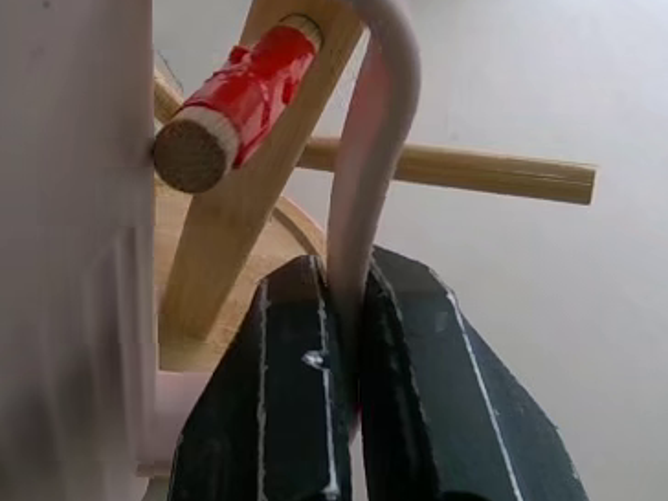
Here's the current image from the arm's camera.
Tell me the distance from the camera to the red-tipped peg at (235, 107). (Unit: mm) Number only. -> 81
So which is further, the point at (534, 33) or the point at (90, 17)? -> point at (534, 33)
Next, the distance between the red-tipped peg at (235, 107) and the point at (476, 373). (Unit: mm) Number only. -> 38
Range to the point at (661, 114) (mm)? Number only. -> 387
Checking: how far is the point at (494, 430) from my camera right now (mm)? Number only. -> 66
